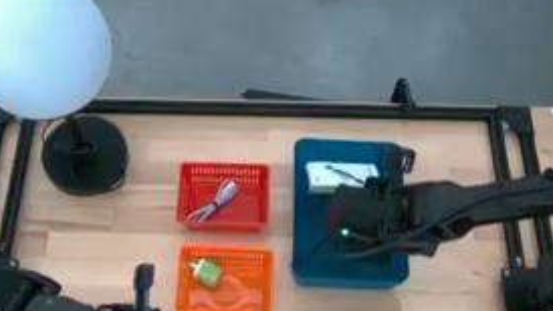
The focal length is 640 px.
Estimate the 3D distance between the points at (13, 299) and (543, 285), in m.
0.724
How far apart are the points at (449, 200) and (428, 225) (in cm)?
3.8
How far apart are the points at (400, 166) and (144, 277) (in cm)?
40.3
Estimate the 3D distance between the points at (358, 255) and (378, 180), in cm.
11.8
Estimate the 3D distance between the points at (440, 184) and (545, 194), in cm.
12.8
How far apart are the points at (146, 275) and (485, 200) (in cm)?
42.4
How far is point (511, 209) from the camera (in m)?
0.735
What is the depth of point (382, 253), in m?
0.988
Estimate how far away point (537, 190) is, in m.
0.721
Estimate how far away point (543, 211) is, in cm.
72.5
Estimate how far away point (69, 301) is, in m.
0.724
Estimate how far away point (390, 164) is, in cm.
93.6
